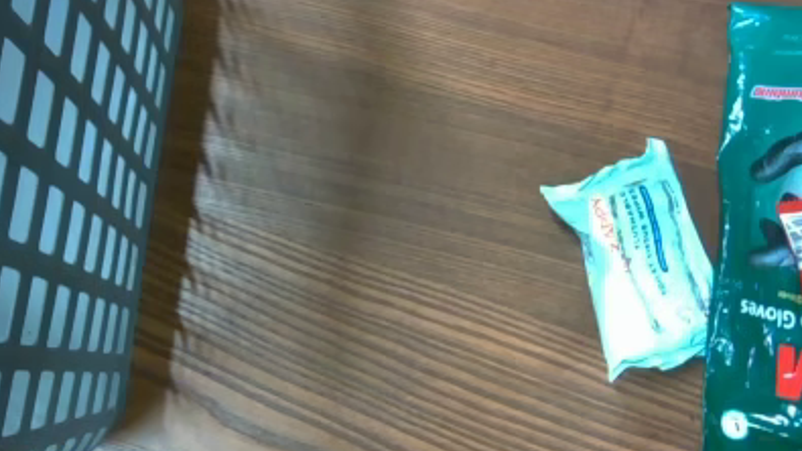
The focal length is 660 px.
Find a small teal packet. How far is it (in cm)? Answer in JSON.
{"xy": [626, 212], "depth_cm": 36.2}
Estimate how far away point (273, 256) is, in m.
0.420
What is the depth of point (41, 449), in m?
0.287
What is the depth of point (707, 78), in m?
0.406
